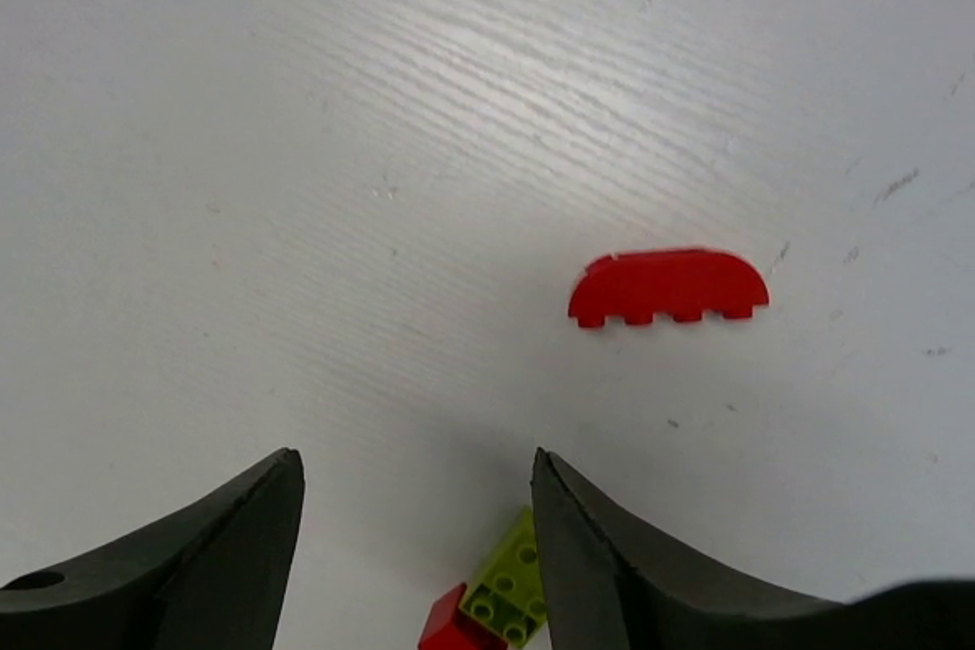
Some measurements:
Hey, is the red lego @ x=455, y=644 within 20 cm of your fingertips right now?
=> Yes
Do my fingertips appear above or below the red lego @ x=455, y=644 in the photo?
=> Above
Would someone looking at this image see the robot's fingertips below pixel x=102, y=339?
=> Yes
